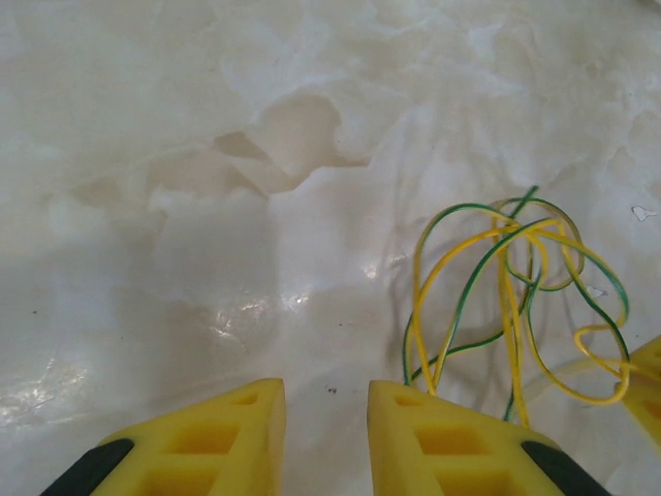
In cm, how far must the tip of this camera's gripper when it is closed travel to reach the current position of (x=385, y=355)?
2.9

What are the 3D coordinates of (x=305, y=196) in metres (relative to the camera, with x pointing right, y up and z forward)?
(-0.005, 0.015, 0.116)

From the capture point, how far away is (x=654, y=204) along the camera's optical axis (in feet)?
0.592

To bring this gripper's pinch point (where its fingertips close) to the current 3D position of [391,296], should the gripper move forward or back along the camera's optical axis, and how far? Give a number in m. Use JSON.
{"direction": "forward", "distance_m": 0.027}

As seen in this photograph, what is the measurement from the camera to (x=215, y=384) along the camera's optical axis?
9.8cm

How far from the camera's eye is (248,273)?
0.347 ft

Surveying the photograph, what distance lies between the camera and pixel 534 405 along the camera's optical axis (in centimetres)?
13.3

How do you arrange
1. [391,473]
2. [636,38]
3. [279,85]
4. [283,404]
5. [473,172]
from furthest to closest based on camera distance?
[636,38]
[473,172]
[279,85]
[283,404]
[391,473]

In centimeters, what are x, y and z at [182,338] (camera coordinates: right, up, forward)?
(-3.4, -2.1, 9.7)

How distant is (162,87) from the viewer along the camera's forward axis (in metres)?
0.106

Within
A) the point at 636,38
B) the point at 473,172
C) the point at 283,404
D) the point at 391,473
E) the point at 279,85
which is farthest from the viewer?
the point at 636,38

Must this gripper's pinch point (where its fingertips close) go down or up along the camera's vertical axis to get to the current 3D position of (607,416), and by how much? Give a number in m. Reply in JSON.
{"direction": "down", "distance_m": 0.026}

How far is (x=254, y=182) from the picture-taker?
0.111m

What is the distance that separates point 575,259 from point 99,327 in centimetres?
16.0

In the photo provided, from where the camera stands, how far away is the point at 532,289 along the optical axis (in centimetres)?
14.2

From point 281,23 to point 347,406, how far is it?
0.114 metres

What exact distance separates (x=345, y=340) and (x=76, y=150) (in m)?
0.082

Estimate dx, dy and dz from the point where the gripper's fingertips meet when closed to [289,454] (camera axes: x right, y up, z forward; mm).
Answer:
(-9, -16, 7)

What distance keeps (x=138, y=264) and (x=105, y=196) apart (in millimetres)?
18

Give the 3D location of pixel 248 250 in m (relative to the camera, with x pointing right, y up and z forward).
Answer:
(-0.020, 0.000, 0.107)

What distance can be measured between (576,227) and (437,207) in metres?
0.066

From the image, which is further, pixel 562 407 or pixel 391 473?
pixel 562 407

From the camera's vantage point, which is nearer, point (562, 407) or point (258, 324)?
point (258, 324)

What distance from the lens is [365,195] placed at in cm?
12.3

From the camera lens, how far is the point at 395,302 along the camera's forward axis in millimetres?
121

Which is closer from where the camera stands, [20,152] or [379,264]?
[20,152]
